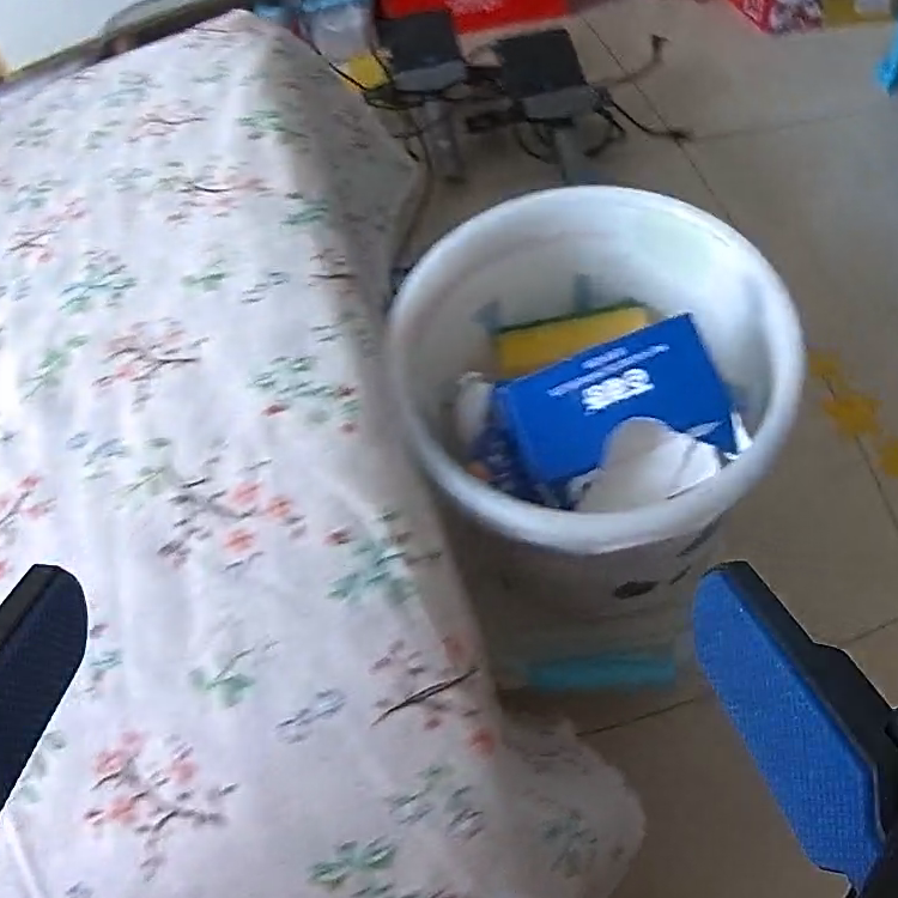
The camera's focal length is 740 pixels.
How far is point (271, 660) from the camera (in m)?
0.24
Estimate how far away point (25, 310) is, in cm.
38.0
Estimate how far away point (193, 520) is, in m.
0.28
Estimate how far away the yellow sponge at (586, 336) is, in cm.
41.7
